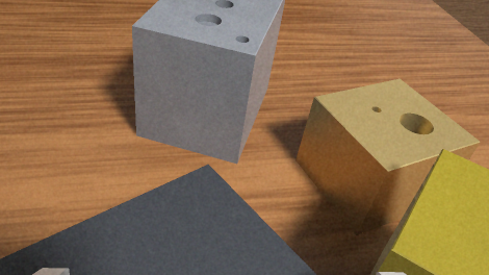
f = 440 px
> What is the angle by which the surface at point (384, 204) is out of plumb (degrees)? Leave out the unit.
0
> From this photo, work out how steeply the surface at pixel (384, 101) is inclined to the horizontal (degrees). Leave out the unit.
0
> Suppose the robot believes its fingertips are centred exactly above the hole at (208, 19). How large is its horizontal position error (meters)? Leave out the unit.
0.16
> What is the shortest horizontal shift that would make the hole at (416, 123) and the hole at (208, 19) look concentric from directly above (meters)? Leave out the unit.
0.12
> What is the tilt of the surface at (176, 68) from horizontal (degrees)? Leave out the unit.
90
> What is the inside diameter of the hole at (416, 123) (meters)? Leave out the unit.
0.02
